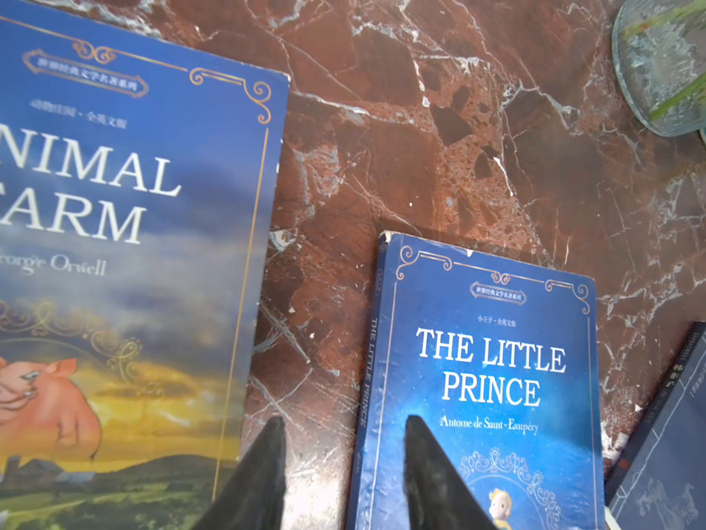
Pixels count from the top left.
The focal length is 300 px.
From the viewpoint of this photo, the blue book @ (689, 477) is 22.4 cm away.
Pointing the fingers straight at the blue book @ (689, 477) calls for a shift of 26.2 cm to the right and 15.0 cm down.
